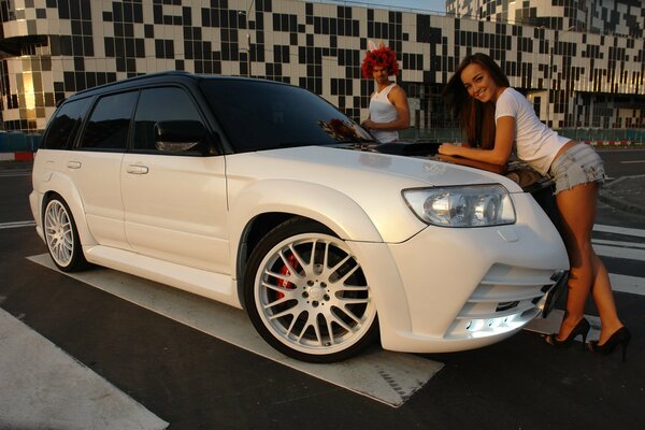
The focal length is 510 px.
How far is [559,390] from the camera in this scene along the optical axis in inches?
96.5

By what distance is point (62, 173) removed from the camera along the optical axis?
4.36m

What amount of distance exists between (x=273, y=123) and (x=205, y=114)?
1.43 ft

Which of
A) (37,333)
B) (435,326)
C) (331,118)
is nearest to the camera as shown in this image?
(435,326)

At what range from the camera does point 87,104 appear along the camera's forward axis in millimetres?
4348

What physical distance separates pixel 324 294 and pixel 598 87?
231 feet

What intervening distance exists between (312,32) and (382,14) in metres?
7.68

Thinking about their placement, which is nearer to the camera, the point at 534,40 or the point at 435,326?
the point at 435,326

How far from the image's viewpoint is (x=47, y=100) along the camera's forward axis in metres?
41.0

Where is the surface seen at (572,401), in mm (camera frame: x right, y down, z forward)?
(1145, 854, 2352)

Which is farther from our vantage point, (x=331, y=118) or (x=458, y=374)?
(x=331, y=118)

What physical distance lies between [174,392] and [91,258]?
2074 millimetres

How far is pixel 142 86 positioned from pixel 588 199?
3.02m

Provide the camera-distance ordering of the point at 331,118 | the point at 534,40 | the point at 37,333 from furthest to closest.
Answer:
the point at 534,40
the point at 331,118
the point at 37,333

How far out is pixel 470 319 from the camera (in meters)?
2.37

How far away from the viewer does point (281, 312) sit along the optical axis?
111 inches

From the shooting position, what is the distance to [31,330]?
3.21 m

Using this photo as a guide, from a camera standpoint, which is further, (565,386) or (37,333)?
(37,333)

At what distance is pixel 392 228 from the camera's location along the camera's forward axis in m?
2.34

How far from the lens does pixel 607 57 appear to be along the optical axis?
62.2m

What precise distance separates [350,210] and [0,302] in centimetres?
293

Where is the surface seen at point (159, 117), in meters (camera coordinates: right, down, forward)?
(-1.12, -0.67, 3.54)

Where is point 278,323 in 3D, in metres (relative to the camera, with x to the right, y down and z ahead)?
(-0.24, 0.60, 2.84)
